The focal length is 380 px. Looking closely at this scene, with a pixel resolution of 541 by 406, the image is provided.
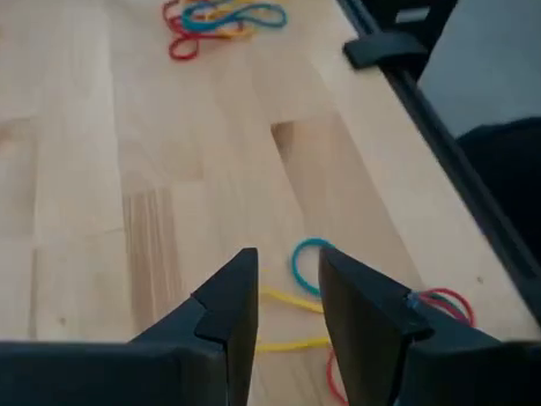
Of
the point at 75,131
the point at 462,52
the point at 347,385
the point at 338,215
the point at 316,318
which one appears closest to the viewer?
the point at 347,385

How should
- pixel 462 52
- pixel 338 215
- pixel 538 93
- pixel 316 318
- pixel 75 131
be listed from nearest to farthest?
pixel 316 318 → pixel 338 215 → pixel 75 131 → pixel 538 93 → pixel 462 52

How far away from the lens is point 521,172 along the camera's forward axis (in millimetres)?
502

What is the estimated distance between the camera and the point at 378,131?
23.8 cm

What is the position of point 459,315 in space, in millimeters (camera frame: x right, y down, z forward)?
(87, 52, 176)

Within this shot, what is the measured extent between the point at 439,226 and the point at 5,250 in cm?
22.8

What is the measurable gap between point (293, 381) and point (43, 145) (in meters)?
0.195

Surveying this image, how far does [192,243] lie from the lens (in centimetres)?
19.2

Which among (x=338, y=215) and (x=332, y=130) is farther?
(x=332, y=130)

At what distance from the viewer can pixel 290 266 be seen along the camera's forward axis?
189mm

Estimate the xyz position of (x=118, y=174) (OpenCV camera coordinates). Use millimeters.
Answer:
(-88, -17, 212)

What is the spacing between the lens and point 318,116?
9.55 inches

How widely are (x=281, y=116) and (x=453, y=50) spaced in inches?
62.72

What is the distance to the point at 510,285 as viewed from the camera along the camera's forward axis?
189 mm

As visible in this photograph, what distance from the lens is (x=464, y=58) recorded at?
151.6cm

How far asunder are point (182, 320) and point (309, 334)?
0.120m

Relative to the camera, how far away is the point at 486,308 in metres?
0.182

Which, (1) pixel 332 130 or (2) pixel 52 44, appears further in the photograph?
(2) pixel 52 44

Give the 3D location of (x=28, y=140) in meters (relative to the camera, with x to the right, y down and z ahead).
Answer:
(-0.149, -0.038, 0.222)

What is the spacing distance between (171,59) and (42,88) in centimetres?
8.9

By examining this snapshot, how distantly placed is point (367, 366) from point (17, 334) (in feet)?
0.539

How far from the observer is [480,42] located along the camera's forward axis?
1.580 metres

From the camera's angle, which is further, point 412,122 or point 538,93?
point 538,93
